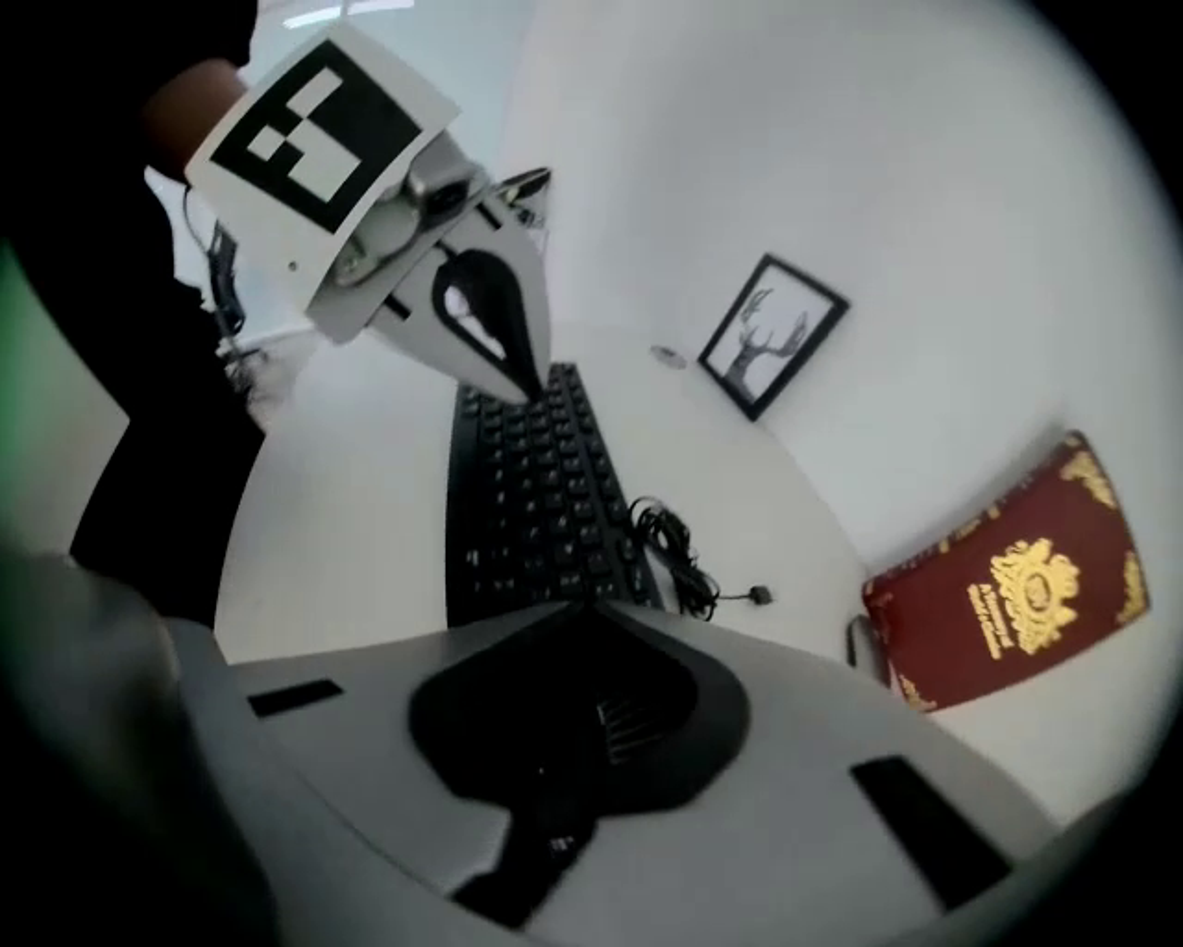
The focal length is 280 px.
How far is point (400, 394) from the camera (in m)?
0.243
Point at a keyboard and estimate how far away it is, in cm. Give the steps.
Pixel: (536, 491)
Edges: (448, 500), (619, 483)
Apparent size = sqrt((619 - 448)^2 + (500 - 483)^2) = 172 px
True size: about 11.9 cm
Depth = focal length * true size / apparent size = 280 * 11.9 / 172 = 19.4 cm
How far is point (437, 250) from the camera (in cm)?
10.0
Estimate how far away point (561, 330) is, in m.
0.404
